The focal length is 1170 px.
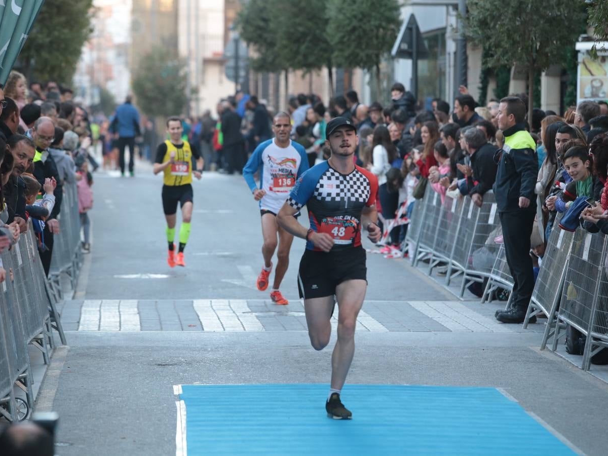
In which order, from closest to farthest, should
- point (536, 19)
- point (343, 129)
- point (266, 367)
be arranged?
1. point (343, 129)
2. point (266, 367)
3. point (536, 19)

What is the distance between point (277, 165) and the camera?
488 inches

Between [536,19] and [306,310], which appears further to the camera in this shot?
[536,19]

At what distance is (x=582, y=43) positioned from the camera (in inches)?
702

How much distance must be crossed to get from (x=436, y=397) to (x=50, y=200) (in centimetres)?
483

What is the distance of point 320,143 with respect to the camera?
2458 cm

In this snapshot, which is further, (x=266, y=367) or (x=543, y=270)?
(x=543, y=270)

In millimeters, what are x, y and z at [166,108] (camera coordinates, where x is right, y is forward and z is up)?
(-8238, 70648, 7203)

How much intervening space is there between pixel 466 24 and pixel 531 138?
18.3ft

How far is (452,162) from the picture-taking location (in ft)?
48.5

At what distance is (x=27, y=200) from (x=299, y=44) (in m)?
24.8

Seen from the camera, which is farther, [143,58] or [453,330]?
[143,58]

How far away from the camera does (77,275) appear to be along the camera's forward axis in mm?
14489

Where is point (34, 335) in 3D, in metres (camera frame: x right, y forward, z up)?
(-1.96, 8.53, -0.78)

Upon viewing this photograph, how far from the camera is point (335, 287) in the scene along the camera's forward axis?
7.53 m

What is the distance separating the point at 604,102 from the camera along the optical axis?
1369cm

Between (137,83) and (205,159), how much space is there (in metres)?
32.9

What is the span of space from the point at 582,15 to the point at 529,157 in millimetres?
5215

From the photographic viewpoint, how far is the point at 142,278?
1440 centimetres

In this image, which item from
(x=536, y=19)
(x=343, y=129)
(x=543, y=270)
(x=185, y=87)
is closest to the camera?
(x=343, y=129)

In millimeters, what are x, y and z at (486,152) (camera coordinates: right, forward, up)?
(1999, 12864, 826)

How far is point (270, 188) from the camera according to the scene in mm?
12387

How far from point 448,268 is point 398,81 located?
22.9m
